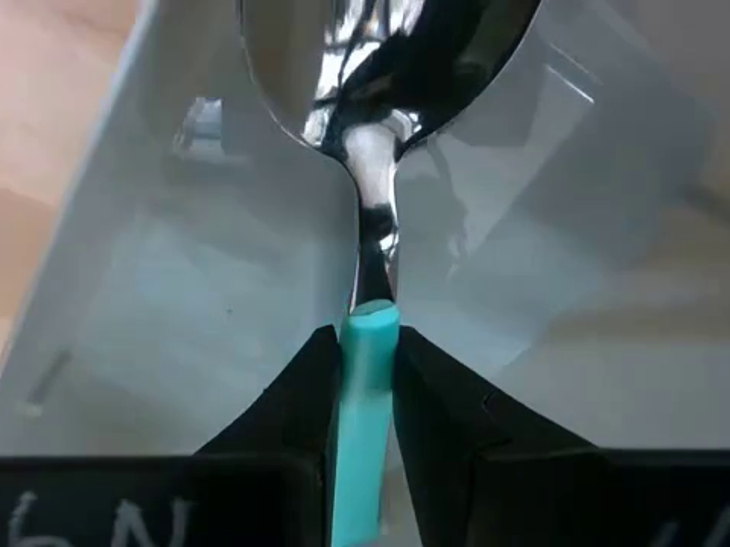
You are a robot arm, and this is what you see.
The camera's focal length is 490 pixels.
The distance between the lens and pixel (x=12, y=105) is 0.117 metres.
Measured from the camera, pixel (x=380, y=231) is 0.099 metres away.
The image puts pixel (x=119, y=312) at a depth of 0.147 metres.
